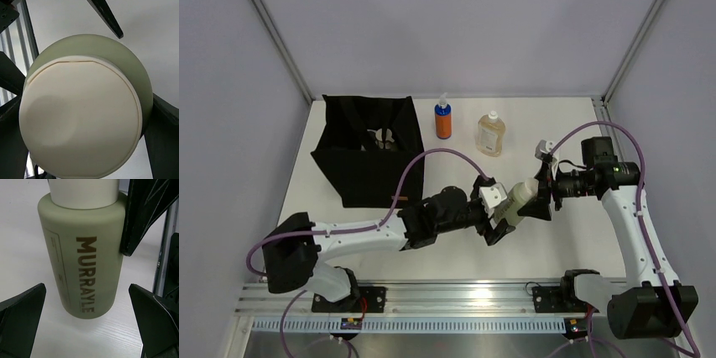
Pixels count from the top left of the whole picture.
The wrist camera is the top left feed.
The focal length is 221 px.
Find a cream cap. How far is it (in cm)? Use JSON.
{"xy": [81, 117], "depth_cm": 8.6}
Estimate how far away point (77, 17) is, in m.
0.428
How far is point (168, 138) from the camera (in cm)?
9.4
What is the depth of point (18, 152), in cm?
11.1
